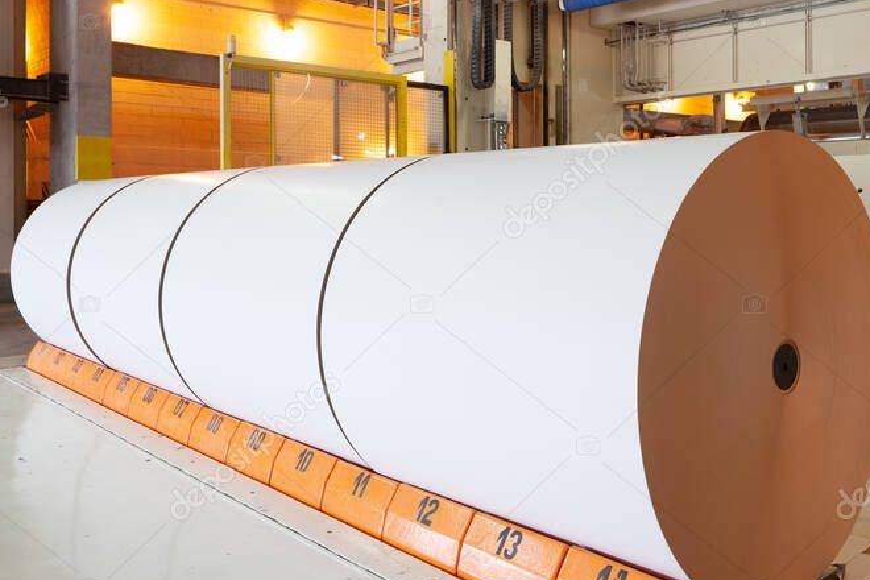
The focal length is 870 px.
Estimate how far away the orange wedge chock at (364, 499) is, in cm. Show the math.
Edges: (325, 485), (386, 510)
Actual size ≈ 22.4 cm
Size in the image = √((386 − 325)² + (510 − 485)²) = 66 px
Depth = focal length × actual size ÷ size in the image = 870 × 22.4 ÷ 66 = 295.3 cm
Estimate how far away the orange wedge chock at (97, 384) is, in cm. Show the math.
Edges: (74, 372), (109, 388)
Actual size ≈ 20.8 cm
Size in the image = √((109 − 74)² + (388 − 372)²) = 38 px
Depth = focal length × actual size ÷ size in the image = 870 × 20.8 ÷ 38 = 476.2 cm
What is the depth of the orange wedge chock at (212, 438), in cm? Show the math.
Edges: (220, 412), (204, 455)
Actual size ≈ 19.5 cm
Size in the image = √((220 − 204)² + (455 − 412)²) = 46 px
Depth = focal length × actual size ÷ size in the image = 870 × 19.5 ÷ 46 = 368.8 cm
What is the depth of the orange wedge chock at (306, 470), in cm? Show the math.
Edges: (273, 461), (326, 483)
Actual size ≈ 21.1 cm
Size in the image = √((326 − 273)² + (483 − 461)²) = 57 px
Depth = focal length × actual size ÷ size in the image = 870 × 21.1 ÷ 57 = 322.1 cm
